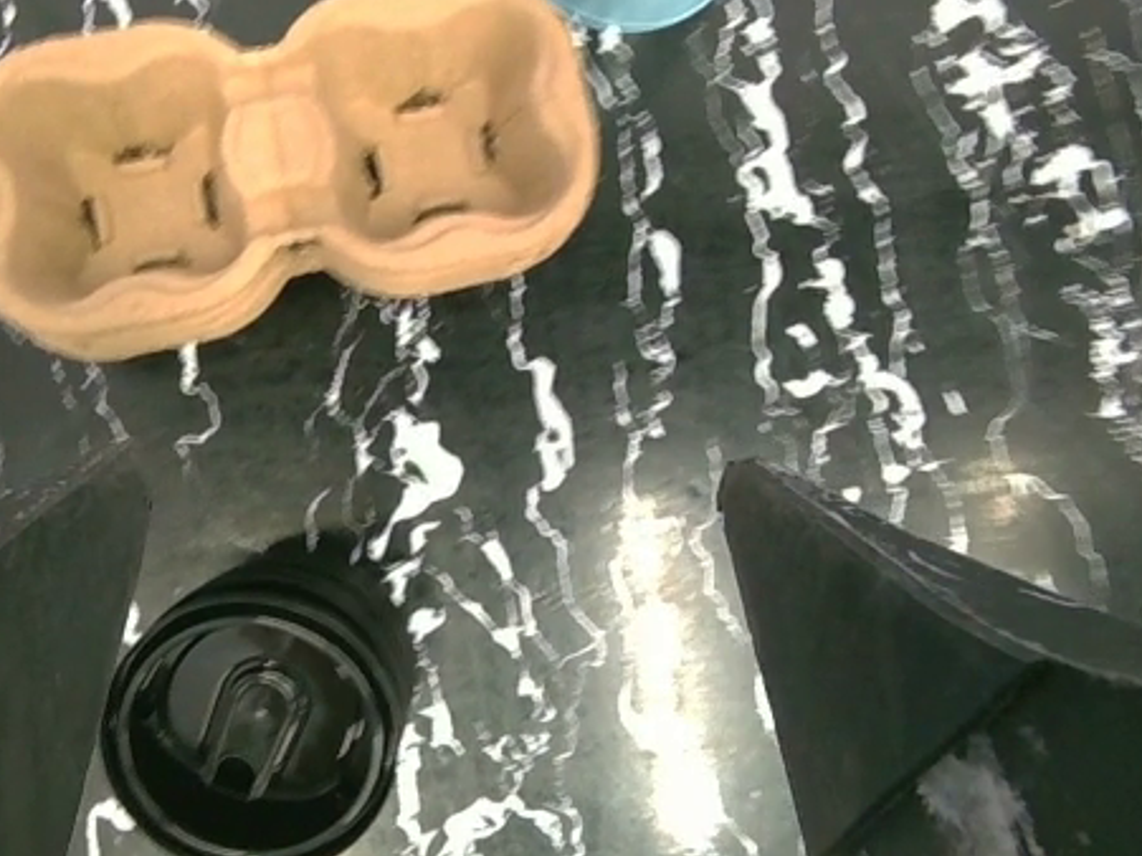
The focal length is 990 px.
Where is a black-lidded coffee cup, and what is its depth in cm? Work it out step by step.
Pixel: (257, 745)
Opposite edges: (186, 599), (348, 843)
Apparent span = sqrt((348 - 186)^2 + (843 - 599)^2) = 293 px
Real span ≈ 8.9 cm
Distance = focal length * real span / apparent span = 990 * 8.9 / 293 = 30.1 cm
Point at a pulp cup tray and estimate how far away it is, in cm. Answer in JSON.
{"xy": [274, 150], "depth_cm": 33.3}
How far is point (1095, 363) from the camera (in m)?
0.411
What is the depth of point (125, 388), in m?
0.396
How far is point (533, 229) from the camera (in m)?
0.329
